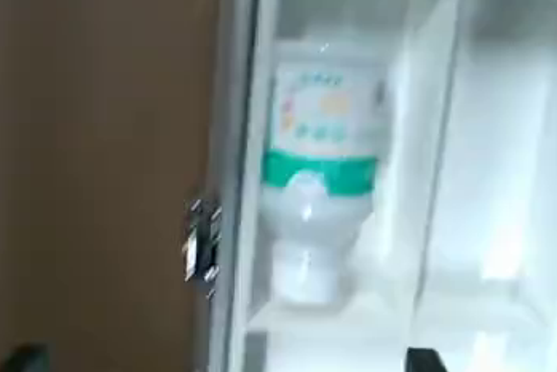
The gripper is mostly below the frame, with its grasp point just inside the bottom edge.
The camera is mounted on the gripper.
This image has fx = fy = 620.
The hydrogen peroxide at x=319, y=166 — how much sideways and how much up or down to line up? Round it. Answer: Right by 3 cm, up by 4 cm.
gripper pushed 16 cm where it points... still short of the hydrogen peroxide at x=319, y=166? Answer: No.
